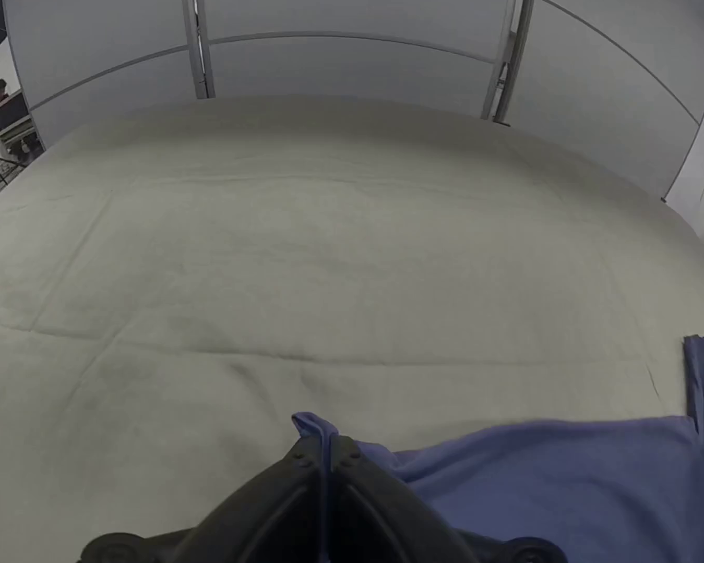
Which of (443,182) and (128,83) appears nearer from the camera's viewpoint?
(443,182)

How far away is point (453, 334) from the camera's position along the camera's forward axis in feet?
0.617

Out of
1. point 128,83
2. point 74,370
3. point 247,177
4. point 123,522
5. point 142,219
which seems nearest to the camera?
point 123,522

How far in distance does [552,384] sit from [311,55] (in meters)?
1.022

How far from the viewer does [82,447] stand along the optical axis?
105 mm

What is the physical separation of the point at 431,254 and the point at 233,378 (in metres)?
0.174

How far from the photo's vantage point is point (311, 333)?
6.99 inches

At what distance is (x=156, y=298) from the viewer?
7.12 inches

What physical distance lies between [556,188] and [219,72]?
101.3cm

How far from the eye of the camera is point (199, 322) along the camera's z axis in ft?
0.567

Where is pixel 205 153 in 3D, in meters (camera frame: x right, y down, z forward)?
(-0.184, -0.170, 0.331)

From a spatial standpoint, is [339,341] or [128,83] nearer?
[339,341]

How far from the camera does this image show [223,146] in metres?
0.345

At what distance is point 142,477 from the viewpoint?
0.105m

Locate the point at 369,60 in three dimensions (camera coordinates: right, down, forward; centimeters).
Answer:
(7.0, -70.6, 78.2)

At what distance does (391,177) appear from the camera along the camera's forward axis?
1.032 ft

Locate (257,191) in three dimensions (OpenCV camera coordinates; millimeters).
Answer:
(-91, -91, 275)

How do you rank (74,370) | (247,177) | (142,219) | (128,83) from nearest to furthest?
(74,370)
(142,219)
(247,177)
(128,83)

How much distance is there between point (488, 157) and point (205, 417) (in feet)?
1.566

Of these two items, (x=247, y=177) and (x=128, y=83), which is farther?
(x=128, y=83)

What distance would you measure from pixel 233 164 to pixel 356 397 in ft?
0.952

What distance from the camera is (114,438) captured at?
0.376 feet

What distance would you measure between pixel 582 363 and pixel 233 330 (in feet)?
0.851
